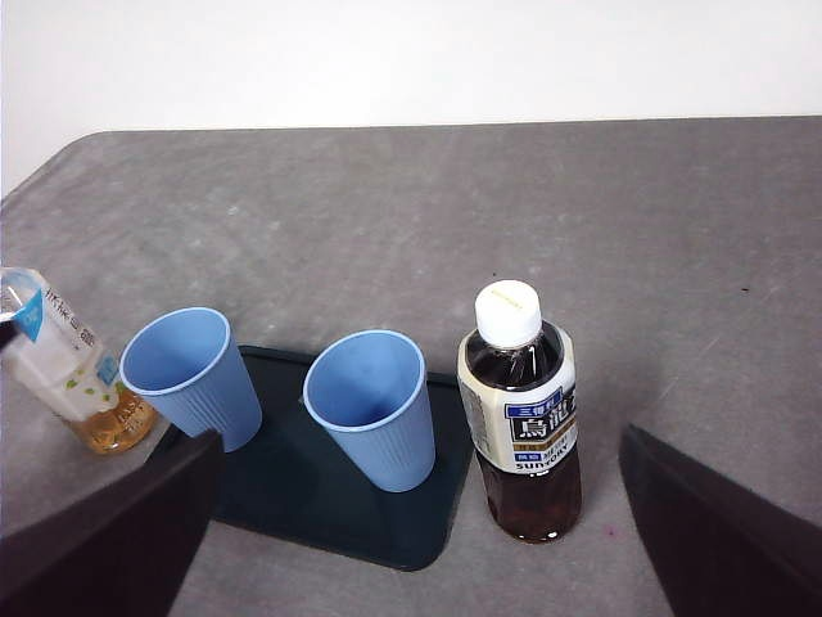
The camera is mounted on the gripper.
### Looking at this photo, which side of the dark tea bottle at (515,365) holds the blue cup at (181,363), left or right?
left

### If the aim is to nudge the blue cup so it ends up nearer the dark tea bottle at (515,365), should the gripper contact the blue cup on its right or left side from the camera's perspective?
left

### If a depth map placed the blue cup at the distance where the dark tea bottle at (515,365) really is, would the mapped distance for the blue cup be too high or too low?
too low

